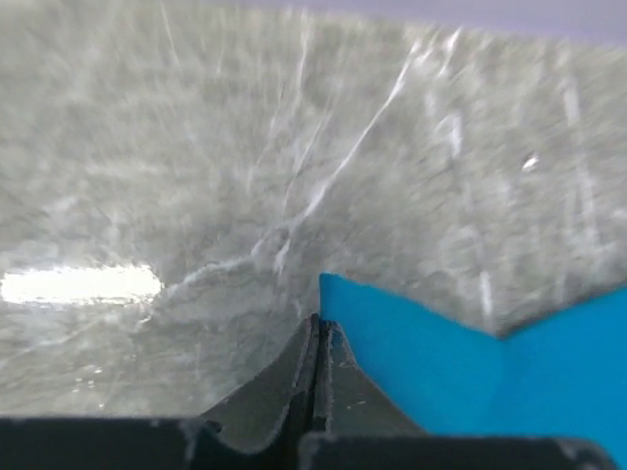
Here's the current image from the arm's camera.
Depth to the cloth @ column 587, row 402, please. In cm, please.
about 34.3 cm
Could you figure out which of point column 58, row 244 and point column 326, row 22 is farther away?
point column 326, row 22
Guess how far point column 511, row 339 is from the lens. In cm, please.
about 35.3 cm
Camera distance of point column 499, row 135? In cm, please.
about 36.3 cm
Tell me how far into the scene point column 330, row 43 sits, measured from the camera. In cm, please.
about 33.7 cm
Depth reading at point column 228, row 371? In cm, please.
about 30.7 cm
